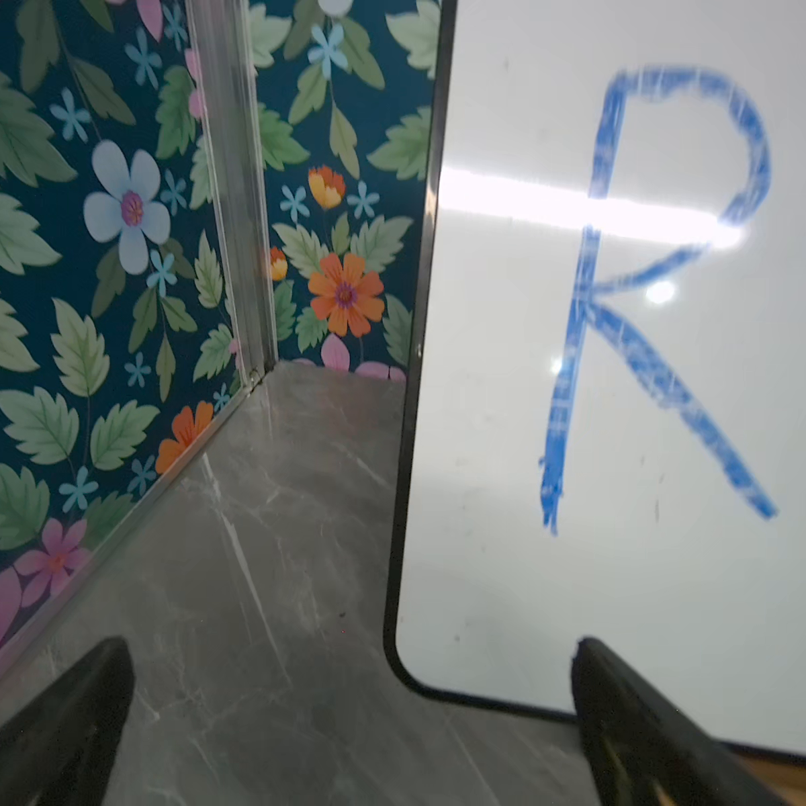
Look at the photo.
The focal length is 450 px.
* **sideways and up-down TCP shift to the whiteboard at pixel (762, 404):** 14 cm right, then 2 cm up
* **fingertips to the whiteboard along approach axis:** 8 cm
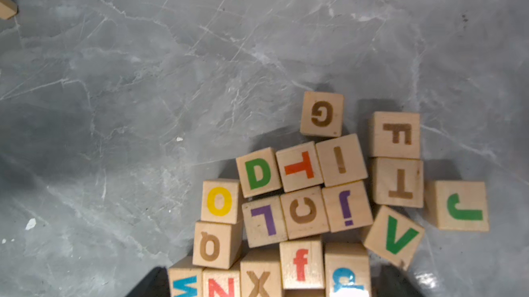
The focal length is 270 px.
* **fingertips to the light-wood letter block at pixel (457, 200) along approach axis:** 7 cm
